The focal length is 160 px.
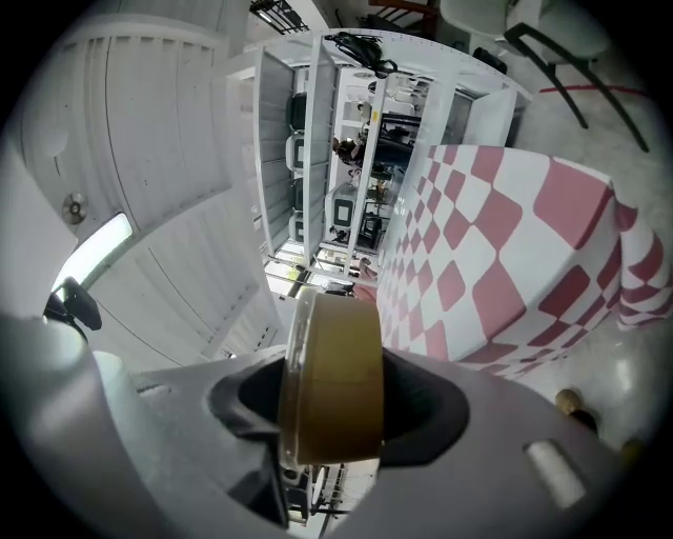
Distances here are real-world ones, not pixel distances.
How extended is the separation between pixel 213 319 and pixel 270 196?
1.980 metres

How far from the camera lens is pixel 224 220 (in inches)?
70.67

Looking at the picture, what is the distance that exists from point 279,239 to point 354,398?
1720mm

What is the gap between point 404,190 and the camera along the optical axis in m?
1.195

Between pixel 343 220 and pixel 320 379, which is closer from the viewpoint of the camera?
pixel 320 379

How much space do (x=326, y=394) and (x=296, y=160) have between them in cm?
137.0

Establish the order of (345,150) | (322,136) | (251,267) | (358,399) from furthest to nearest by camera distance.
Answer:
(251,267) > (345,150) > (322,136) > (358,399)

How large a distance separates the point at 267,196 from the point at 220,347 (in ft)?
7.318

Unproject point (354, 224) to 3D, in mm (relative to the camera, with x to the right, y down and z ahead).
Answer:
(129, -325, 1168)

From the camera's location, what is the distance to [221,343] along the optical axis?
192.1 cm

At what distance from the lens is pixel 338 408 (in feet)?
0.223

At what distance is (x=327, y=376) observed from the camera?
7.8 cm

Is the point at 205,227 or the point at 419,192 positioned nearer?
the point at 419,192

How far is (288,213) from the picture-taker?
168.5 centimetres

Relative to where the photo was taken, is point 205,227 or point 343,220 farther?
point 205,227

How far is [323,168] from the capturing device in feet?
4.305

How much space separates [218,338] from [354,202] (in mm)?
2611

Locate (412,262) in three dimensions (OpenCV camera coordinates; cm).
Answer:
(22.4, -1.6, 45.0)

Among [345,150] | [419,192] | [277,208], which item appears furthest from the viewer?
[345,150]

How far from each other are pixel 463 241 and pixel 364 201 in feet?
3.085

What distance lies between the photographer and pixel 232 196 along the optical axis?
165.7cm

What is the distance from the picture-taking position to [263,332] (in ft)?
11.420

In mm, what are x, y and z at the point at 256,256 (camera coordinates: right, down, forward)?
(-1344, -191, 2442)
